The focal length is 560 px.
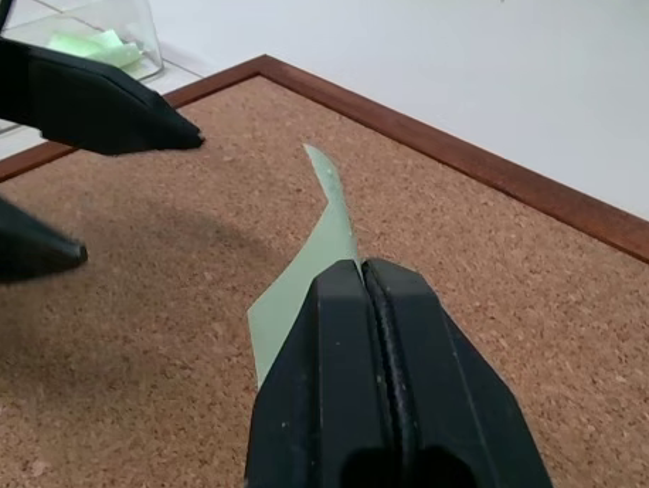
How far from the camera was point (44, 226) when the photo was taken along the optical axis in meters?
0.113

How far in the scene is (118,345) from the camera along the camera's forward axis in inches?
6.81

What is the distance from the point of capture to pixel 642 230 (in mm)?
193

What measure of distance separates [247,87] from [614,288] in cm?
21.9

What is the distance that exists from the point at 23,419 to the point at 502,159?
19.5cm

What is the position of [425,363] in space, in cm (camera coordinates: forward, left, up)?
(6.7, -1.2, -1.4)

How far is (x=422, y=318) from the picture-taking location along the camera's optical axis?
0.242 feet

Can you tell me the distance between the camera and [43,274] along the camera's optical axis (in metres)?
0.114

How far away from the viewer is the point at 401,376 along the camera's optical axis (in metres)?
0.066

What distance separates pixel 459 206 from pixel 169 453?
13.4 cm

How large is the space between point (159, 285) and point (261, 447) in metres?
0.143

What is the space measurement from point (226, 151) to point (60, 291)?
0.101 metres

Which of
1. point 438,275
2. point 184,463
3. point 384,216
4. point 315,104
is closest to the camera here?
point 184,463

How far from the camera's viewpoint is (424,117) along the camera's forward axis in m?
0.290

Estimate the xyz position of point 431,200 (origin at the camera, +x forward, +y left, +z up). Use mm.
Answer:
(218, -41, 17)

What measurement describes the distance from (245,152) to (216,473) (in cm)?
15.5

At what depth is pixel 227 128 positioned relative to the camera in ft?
0.911

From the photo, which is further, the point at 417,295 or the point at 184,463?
the point at 184,463

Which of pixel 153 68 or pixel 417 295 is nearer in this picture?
pixel 417 295

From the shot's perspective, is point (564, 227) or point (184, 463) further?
point (564, 227)

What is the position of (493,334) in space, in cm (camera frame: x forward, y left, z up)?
(16.7, -5.0, -2.7)

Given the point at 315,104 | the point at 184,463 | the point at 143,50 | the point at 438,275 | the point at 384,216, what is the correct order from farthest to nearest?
the point at 143,50 → the point at 315,104 → the point at 384,216 → the point at 438,275 → the point at 184,463

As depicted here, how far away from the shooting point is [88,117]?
0.571 feet
